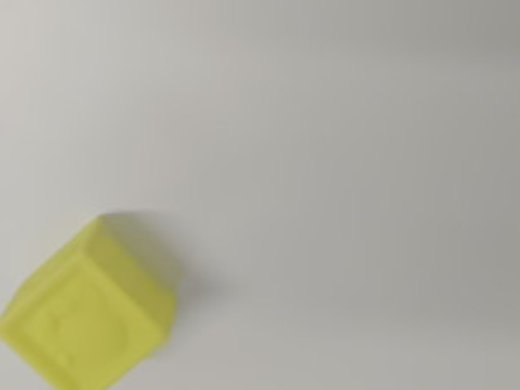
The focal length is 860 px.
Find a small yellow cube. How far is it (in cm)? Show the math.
Location: (91, 312)
Edges: (35, 367), (144, 266)
Size in pixels = sqrt((144 - 35)**2 + (367 - 266)**2) = 149 px
True size ~ 6.6 cm
Depth = focal length * true size / size in pixels = 860 * 6.6 / 149 = 38.1 cm
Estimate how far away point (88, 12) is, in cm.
37.7
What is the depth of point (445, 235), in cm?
40.8
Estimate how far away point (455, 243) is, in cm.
40.9
